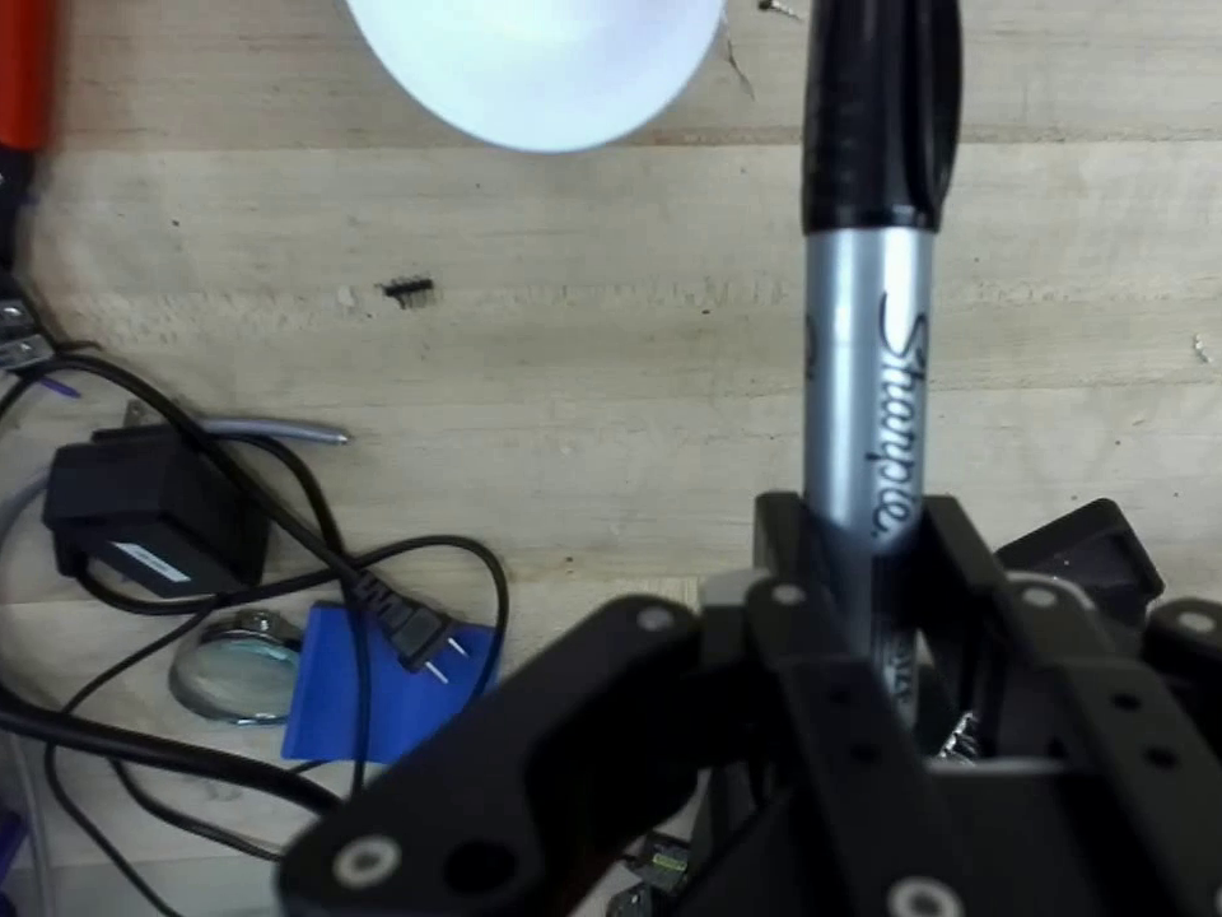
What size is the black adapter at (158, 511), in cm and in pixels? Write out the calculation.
Actual size ≈ 7.4 cm
Edges: (47, 492), (269, 530)
Size in the image = √((269 − 47)² + (530 − 492)²) = 225 px
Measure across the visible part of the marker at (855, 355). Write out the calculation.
Actual size ≈ 1.9 cm
Edges: (806, 352), (928, 360)
Size in the image = √((928 − 806)² + (360 − 352)²) = 122 px
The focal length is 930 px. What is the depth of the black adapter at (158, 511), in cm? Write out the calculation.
Distance from the camera = focal length × actual size ÷ size in the image = 930 × 7.4 ÷ 225 = 30.6 cm
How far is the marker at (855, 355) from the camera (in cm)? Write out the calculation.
Distance from the camera = focal length × actual size ÷ size in the image = 930 × 1.9 ÷ 122 = 14.5 cm
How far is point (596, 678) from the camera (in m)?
0.107
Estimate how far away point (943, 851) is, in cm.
7.5
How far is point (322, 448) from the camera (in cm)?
33.9
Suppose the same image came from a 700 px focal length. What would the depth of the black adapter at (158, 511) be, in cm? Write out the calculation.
Distance from the camera = focal length × actual size ÷ size in the image = 700 × 7.4 ÷ 225 = 23.0 cm
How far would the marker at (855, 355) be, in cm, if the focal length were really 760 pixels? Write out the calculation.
Distance from the camera = focal length × actual size ÷ size in the image = 760 × 1.9 ÷ 122 = 11.8 cm
